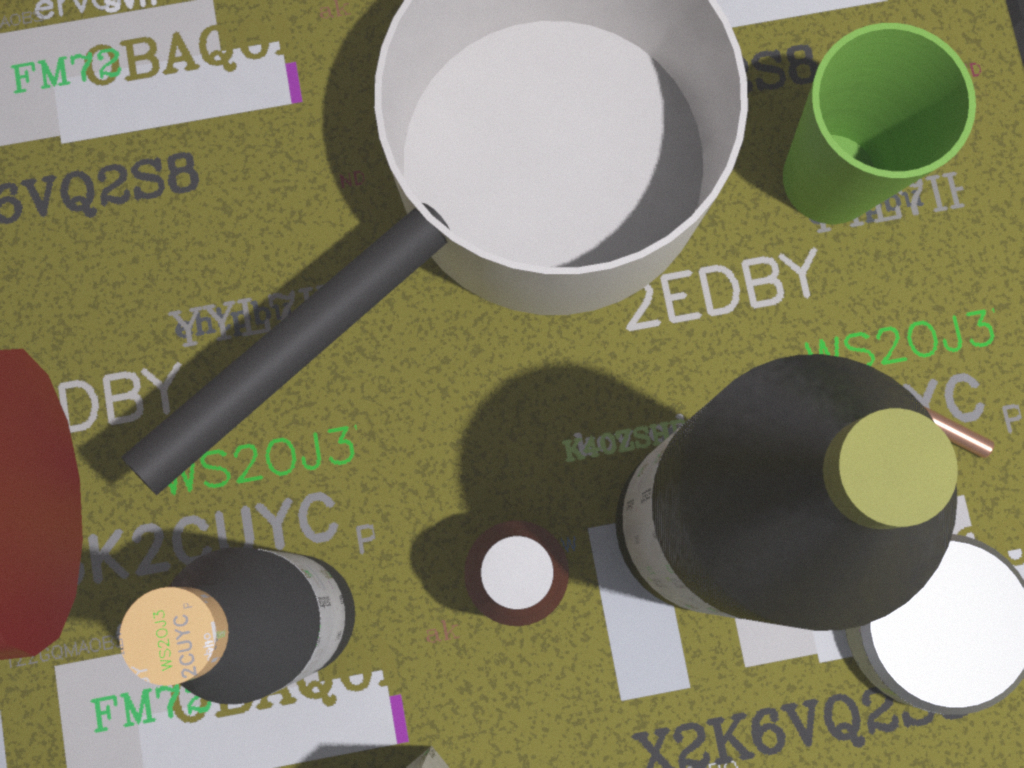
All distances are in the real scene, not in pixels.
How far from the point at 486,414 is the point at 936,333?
9.38 inches

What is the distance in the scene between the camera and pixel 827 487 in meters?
0.32

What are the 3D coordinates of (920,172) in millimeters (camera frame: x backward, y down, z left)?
(-532, -93, -180)

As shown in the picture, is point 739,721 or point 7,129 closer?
point 739,721

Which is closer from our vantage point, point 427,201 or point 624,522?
point 624,522

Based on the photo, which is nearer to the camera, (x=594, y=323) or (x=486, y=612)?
(x=486, y=612)

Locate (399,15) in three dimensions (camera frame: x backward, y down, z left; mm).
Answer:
(-555, -169, 52)

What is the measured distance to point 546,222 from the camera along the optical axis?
63.3 cm

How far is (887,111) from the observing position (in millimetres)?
603

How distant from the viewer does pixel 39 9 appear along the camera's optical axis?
2.151 feet

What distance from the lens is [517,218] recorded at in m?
0.63

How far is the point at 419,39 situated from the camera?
1.948 ft

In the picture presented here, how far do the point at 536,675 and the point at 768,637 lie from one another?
0.386ft

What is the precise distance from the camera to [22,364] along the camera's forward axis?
16.15 inches

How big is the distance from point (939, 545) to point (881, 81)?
11.64 inches

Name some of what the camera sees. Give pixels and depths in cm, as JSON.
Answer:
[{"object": "pot", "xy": [513, 174], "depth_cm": 63.7}]

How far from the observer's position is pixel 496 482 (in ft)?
2.02

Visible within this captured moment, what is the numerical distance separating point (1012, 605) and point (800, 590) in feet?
0.87
